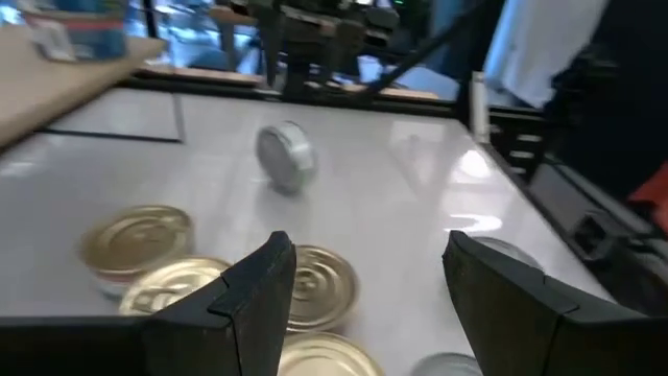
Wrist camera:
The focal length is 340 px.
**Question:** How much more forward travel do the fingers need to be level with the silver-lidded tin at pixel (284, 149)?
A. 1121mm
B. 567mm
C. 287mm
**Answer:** C.

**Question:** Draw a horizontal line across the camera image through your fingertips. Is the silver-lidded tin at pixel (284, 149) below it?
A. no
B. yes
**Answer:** A.

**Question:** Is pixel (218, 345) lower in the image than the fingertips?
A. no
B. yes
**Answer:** B.

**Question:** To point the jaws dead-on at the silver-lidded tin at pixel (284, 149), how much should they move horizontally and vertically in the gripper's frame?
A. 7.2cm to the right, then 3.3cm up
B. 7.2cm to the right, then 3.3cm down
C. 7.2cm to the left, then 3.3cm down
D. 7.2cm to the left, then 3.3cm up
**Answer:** C.

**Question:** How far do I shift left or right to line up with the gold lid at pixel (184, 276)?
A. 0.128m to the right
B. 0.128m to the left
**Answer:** B.

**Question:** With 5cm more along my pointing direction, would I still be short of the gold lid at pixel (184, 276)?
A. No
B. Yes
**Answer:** B.

